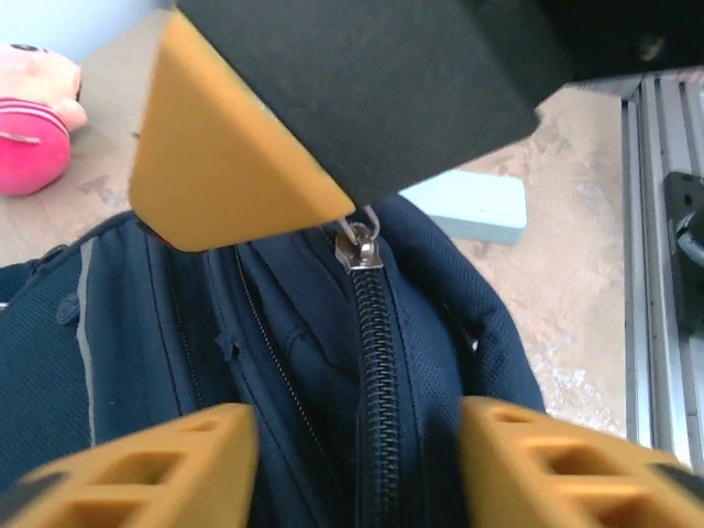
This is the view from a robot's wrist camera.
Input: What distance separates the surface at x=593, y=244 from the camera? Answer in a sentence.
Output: The camera sees the surface at x=593, y=244 at a depth of 15.5 in.
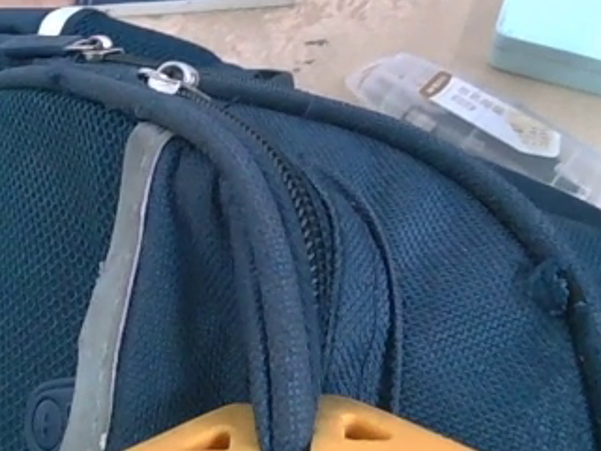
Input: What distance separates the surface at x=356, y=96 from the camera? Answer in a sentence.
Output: The camera sees the surface at x=356, y=96 at a depth of 15.4 in.
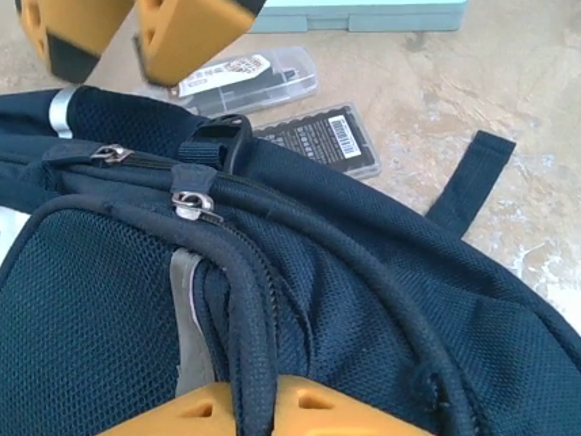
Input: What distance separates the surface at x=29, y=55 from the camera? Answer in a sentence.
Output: The camera sees the surface at x=29, y=55 at a depth of 16.5 in.
